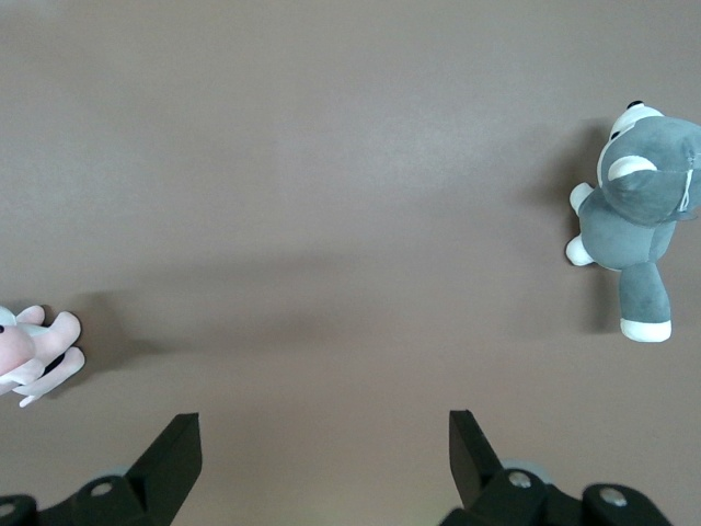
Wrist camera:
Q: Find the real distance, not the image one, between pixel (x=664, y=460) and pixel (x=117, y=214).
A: 34.8 inches
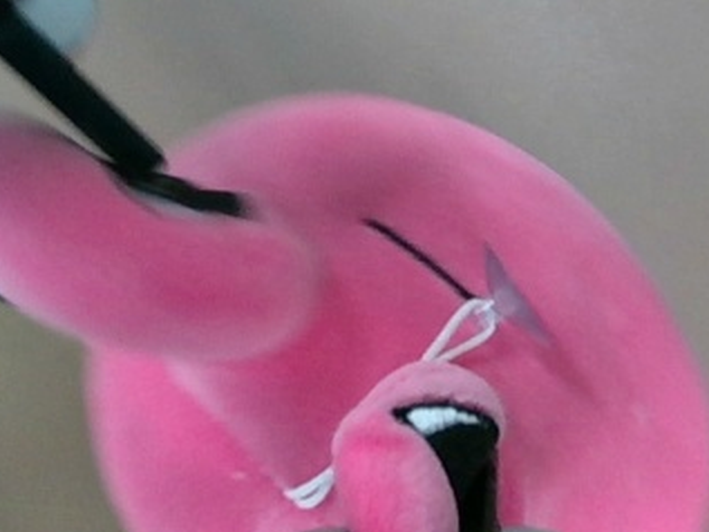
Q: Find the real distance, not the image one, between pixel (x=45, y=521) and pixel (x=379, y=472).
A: 22.8 inches
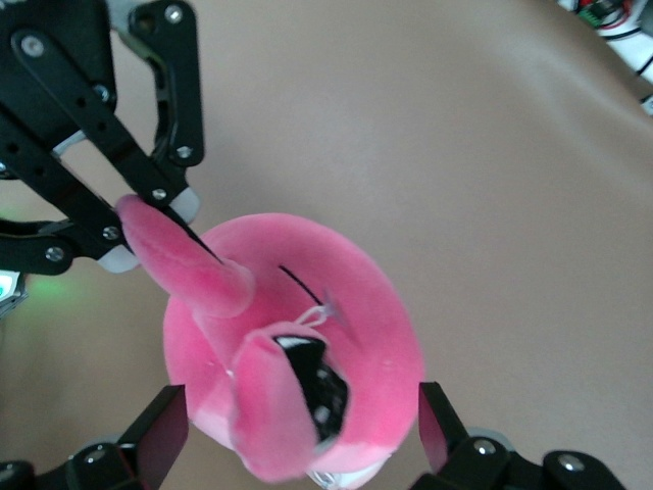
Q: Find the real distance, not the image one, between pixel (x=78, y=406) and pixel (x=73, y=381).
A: 1.7 inches
